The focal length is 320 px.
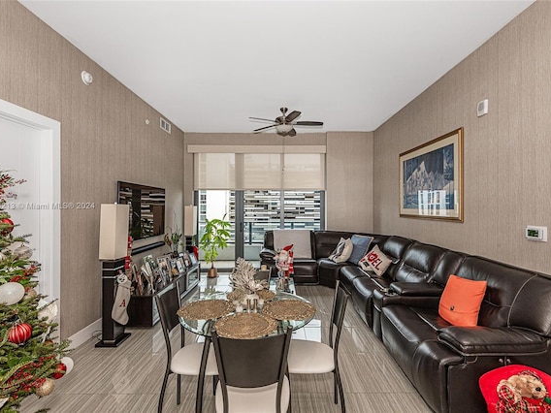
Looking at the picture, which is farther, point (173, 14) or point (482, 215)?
point (482, 215)

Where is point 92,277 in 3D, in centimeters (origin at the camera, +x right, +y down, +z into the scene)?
(-198, 77, 352)

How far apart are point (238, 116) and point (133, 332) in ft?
12.0

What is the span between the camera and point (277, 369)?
1639 millimetres

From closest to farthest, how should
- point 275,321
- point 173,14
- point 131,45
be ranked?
point 275,321, point 173,14, point 131,45

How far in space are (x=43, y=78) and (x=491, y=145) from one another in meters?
4.08

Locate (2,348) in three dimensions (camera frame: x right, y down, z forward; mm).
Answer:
(-1364, 710, 1629)

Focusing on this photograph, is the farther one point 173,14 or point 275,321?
point 173,14

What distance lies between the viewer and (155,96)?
4.61 metres

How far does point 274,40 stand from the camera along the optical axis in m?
2.98

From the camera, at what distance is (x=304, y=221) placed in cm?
699

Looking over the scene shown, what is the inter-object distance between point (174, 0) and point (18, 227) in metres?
2.19

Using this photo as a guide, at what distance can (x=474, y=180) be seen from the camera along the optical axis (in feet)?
10.7

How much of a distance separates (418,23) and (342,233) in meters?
4.15

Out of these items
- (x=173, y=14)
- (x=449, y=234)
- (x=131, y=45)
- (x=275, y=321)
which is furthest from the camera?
(x=449, y=234)

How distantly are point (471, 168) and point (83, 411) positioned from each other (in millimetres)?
4003

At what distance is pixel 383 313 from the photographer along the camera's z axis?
311 centimetres

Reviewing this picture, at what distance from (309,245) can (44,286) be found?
172 inches

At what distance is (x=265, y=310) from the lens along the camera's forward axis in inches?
92.3

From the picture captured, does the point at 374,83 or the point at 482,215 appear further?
the point at 374,83

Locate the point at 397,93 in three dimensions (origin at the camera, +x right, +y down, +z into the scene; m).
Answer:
(1.68, -1.56, 4.40)

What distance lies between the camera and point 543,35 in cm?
238

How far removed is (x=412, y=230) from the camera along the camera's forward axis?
15.6ft
